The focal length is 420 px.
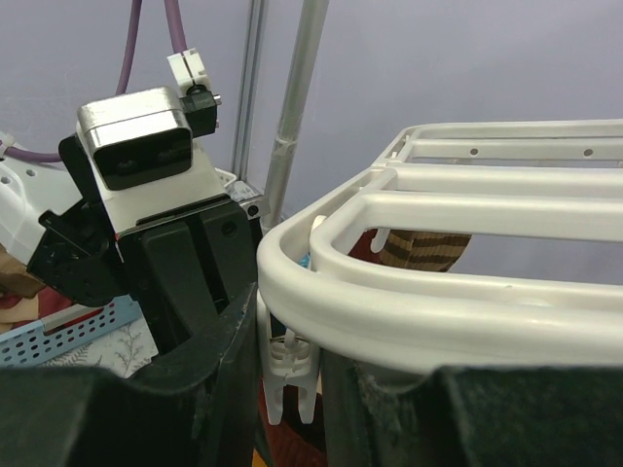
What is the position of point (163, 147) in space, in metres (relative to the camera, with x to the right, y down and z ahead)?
(-0.067, -0.039, 0.187)

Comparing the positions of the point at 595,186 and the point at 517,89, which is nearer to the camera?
the point at 595,186

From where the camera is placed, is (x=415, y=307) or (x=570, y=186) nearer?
(x=415, y=307)

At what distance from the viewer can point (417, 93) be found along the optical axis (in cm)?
69.9

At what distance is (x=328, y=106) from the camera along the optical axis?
33.08 inches

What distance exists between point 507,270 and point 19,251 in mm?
615

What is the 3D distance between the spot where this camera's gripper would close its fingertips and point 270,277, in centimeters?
5.7

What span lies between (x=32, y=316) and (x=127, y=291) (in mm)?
325

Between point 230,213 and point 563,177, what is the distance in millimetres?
164

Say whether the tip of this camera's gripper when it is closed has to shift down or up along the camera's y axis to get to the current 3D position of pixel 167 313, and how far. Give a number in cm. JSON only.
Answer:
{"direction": "down", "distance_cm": 2.1}

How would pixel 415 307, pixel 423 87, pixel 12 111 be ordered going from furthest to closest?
pixel 12 111 → pixel 423 87 → pixel 415 307

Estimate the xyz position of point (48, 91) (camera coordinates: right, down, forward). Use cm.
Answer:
(-48.7, -26.2, 75.3)

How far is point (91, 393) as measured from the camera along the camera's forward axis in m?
0.032

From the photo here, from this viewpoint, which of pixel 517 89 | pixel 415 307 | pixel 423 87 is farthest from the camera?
pixel 423 87

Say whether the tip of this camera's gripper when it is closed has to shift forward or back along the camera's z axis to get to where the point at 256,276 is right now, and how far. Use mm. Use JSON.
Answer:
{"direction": "forward", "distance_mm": 63}

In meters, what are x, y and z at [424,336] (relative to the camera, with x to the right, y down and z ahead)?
(0.019, 0.017, 0.070)

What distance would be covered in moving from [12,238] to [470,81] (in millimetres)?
614

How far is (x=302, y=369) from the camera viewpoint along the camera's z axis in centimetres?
12.1

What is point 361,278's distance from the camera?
88mm

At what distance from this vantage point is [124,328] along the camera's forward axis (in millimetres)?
619

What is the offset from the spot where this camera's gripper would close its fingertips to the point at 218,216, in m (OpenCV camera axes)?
(-0.038, -0.028, 0.056)

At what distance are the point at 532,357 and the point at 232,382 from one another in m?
0.051

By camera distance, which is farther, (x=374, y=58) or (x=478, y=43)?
(x=374, y=58)

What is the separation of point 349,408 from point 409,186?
0.175 meters

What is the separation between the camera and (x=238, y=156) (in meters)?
1.101

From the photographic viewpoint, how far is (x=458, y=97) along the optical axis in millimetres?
655

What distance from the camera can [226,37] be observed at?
919 millimetres
